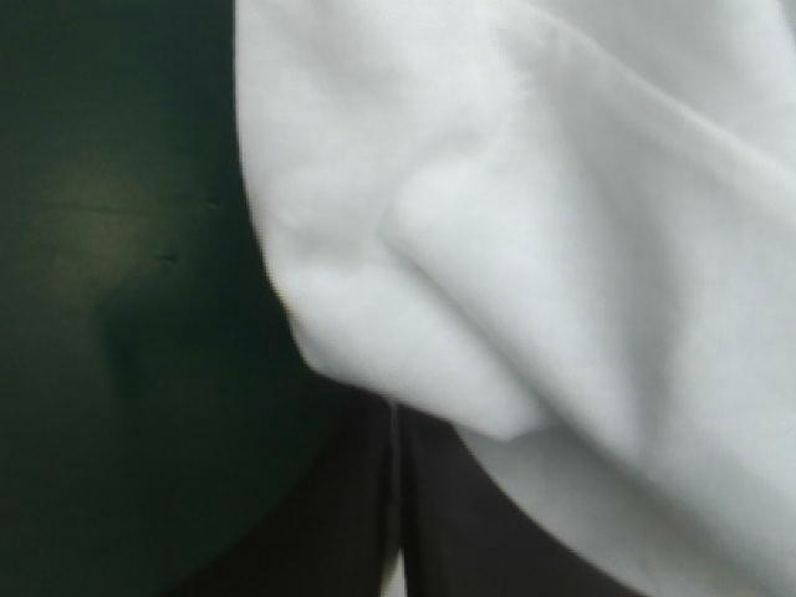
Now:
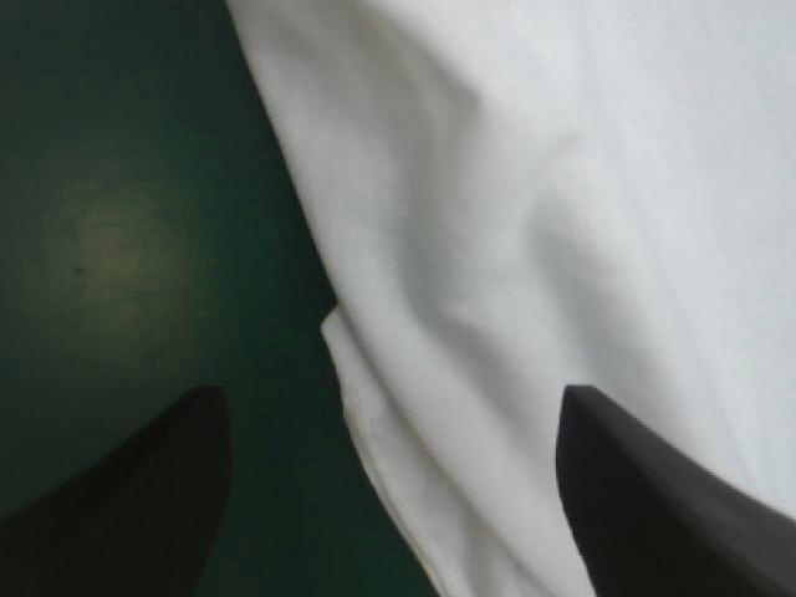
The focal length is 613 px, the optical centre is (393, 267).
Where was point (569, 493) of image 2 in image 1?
on the gripper
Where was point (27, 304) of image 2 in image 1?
out of view
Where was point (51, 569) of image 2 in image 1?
on the gripper
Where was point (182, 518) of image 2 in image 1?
on the gripper
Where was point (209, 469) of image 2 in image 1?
on the gripper
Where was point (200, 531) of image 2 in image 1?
on the gripper
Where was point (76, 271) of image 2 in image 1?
out of view
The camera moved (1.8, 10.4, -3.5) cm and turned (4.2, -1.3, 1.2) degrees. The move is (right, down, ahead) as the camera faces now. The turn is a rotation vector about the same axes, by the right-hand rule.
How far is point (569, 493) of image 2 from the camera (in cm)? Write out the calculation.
In image 1: it moves with the camera, so can't triangulate
Depth ≈ 11.4 cm
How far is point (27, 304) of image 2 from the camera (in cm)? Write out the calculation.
In image 1: out of view, so can't triangulate
Depth ≈ 16.3 cm
